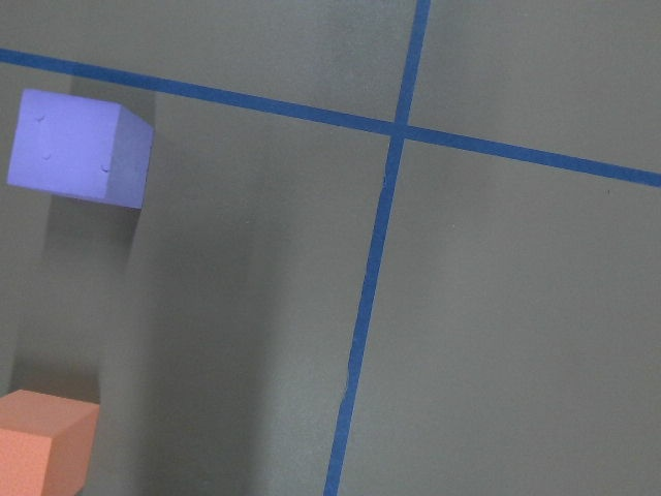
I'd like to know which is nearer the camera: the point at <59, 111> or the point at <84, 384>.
the point at <59, 111>
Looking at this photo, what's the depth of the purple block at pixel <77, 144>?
roughly 293 millimetres
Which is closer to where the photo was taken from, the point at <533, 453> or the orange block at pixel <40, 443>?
the orange block at pixel <40, 443>
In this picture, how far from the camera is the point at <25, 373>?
roughly 351 millimetres
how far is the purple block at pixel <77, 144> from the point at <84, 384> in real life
roughly 178 millimetres
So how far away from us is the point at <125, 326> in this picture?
roughly 354 millimetres
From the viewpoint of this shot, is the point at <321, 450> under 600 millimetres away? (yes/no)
yes
